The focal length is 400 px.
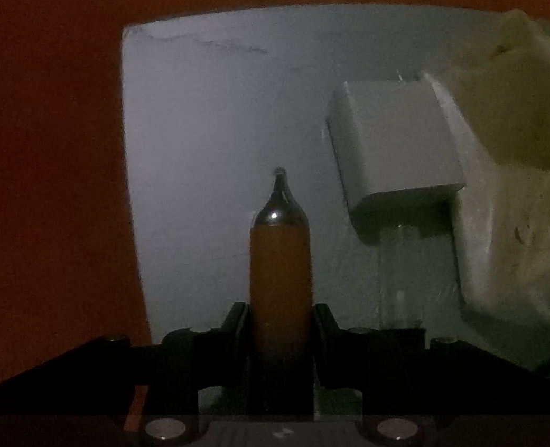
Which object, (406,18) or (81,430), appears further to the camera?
(406,18)

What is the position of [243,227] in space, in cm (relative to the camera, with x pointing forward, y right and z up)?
(17.1, -1.4, -0.2)

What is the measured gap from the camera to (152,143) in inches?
7.00

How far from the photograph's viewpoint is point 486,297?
0.515 ft

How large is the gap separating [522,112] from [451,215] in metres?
0.061

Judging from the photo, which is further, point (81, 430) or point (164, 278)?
point (164, 278)

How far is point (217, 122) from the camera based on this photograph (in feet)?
0.602

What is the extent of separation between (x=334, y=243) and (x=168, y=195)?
7.7 centimetres

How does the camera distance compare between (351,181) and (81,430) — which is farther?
(351,181)

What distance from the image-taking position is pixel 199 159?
178mm

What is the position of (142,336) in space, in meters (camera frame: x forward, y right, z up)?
(0.159, -0.058, -0.049)

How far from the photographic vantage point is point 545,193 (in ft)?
0.493

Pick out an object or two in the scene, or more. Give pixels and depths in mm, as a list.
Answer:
- orange pen [281, 271]: 134 mm

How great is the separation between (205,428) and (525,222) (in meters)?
0.161

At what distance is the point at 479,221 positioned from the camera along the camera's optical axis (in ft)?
0.541

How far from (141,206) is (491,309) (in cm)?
16.5

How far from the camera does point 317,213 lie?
6.88 inches

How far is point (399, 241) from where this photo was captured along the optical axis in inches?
6.79
